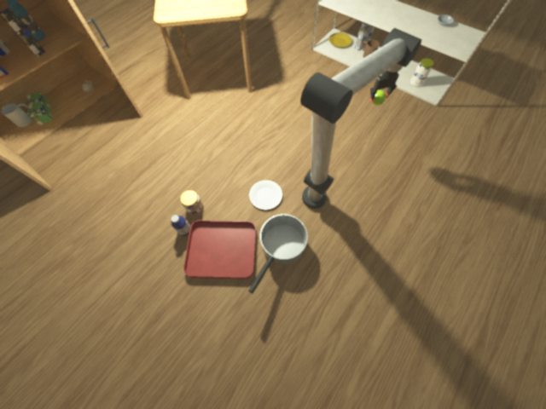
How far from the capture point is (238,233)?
4.138 ft

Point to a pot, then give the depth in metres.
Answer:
(281,243), 1.235 metres

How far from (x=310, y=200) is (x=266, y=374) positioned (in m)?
0.747

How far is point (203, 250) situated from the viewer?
1.228 metres

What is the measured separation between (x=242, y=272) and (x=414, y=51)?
41.59 inches

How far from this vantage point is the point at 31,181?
4.626 feet

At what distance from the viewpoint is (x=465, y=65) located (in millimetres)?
1349

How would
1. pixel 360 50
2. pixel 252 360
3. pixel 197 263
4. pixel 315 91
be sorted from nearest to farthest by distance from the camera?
pixel 315 91 → pixel 252 360 → pixel 197 263 → pixel 360 50

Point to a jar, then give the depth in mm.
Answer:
(192, 203), 1214 mm

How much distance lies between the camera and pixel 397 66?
964 mm

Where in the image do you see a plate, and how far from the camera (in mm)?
(265,194), 1348 mm

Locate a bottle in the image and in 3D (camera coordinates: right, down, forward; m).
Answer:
(180, 225), at (-0.405, 0.091, 1.174)

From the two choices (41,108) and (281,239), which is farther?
(41,108)

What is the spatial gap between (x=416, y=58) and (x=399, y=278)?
149.3 centimetres

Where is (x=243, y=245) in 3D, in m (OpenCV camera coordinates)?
(-0.135, 0.190, 1.234)

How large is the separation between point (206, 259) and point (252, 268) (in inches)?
8.66

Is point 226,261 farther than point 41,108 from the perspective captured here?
No

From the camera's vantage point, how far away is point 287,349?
3.440ft

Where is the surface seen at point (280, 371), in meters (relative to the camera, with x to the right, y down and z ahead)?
(0.027, 0.632, 1.018)

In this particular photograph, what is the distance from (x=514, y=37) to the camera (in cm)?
186.5

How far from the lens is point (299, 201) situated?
52.46 inches
